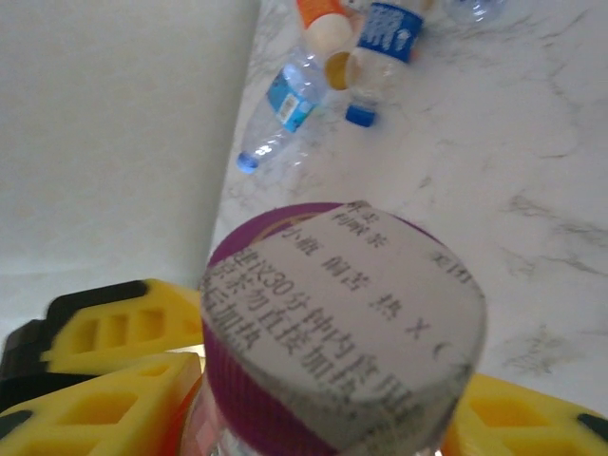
In this image, the depth of the surface at (x=516, y=243) is roughly 11 inches.
The distance between the camera and the surface at (x=496, y=19) comes out to 12 inches.
The distance between the camera and the surface at (x=510, y=99) comes out to 11 inches.
As the crow flies, the surface at (x=516, y=243) to the surface at (x=496, y=19) is 7 inches.
Measured in 3D, the distance from the surface at (x=139, y=37) to the surface at (x=510, y=99) is 25 inches.
